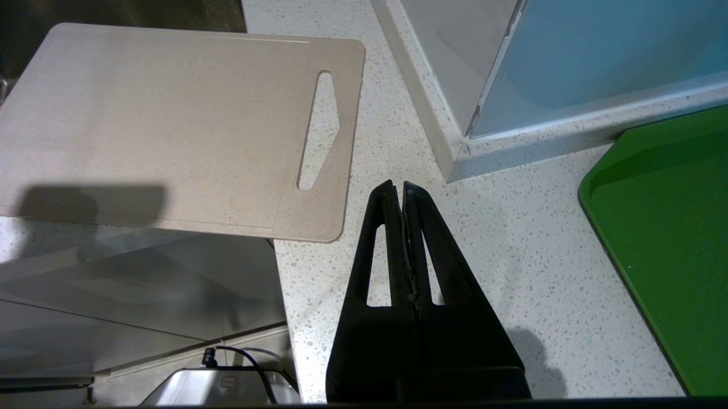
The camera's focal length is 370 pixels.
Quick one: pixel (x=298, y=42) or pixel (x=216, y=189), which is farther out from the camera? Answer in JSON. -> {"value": "pixel (x=298, y=42)"}
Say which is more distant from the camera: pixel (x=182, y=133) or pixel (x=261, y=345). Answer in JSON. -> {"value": "pixel (x=261, y=345)"}
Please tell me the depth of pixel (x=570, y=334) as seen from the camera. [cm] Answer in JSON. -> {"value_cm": 38.5}
